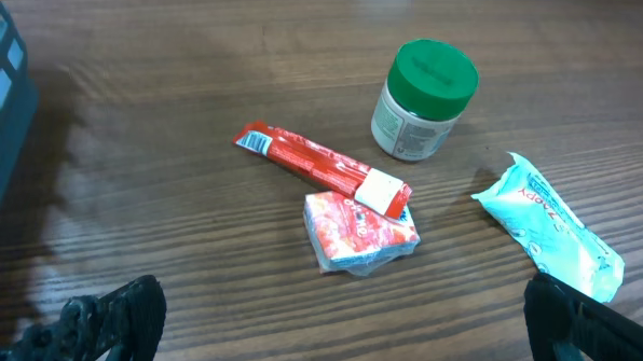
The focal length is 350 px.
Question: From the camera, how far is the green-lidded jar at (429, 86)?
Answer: 25.1 cm

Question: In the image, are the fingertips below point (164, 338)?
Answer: No

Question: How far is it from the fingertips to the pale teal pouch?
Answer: 24.6 cm

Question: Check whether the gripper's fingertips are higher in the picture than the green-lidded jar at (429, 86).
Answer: No

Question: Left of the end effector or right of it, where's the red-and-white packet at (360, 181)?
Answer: Right

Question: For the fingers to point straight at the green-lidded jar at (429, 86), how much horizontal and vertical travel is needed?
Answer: 6.0 cm right, then 1.5 cm up

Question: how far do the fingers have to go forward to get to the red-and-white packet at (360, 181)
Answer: 15.2 cm

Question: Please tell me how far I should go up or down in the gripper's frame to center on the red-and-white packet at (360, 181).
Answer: 4.6 cm down

